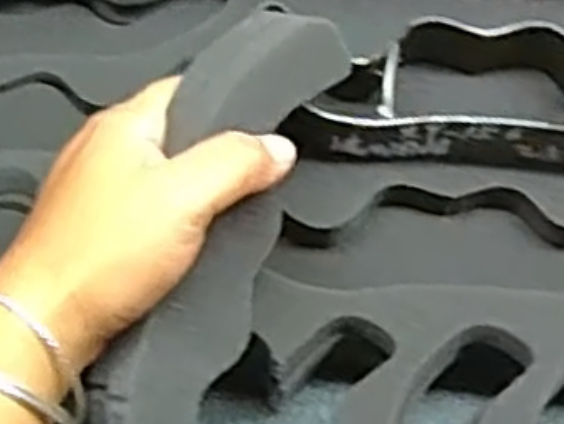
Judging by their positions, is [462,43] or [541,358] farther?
[462,43]

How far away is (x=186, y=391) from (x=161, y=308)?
3.3 cm

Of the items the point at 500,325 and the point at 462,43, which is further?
the point at 462,43

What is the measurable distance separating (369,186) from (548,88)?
9.0 centimetres

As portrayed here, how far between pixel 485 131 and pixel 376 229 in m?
0.064

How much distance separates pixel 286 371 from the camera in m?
0.420

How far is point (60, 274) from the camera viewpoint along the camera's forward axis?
0.351m

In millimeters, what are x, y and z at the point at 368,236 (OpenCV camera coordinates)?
(37, 10, 458)

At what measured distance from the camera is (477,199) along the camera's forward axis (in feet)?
1.501

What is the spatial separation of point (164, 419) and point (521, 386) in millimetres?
137

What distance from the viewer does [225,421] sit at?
456 millimetres

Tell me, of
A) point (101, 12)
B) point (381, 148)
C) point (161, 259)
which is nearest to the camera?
point (161, 259)

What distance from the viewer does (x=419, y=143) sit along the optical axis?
436mm

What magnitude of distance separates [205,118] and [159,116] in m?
0.020

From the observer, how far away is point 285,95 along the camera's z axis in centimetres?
39.9

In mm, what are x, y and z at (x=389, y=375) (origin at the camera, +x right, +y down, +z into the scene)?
(41, 63, 407)

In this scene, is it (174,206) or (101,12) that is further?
(101,12)

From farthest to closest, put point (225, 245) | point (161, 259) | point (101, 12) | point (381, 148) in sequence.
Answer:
point (101, 12) > point (381, 148) > point (225, 245) > point (161, 259)

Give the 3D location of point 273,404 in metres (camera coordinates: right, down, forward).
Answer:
(-0.004, 0.084, 0.461)

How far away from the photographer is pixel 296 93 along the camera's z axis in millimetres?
403

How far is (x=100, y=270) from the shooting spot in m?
0.350

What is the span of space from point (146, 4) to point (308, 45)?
0.430ft

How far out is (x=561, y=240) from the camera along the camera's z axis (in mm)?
457
